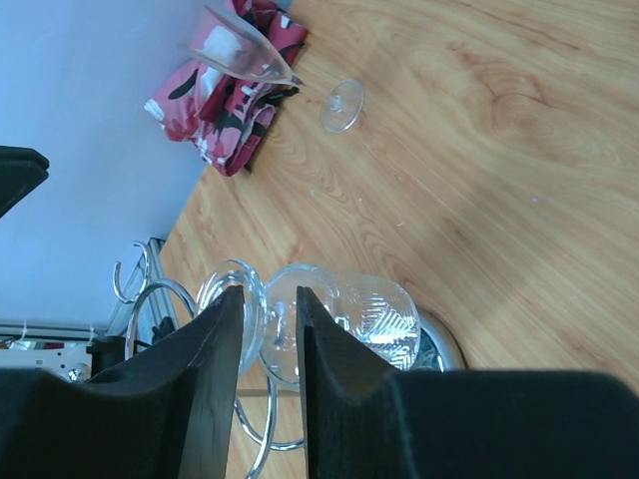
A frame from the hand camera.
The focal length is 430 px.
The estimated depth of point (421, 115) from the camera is 44.1 cm.
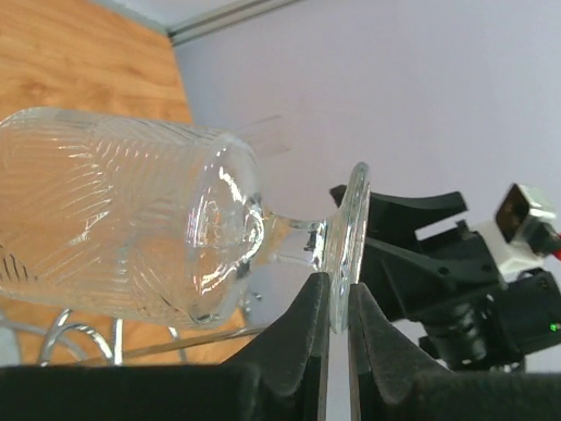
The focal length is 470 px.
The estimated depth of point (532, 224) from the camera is 34.5 cm.
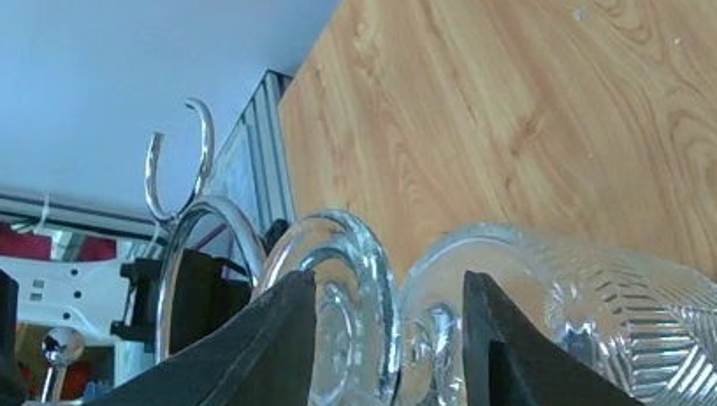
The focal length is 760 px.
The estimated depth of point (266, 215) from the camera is 80.8 cm.
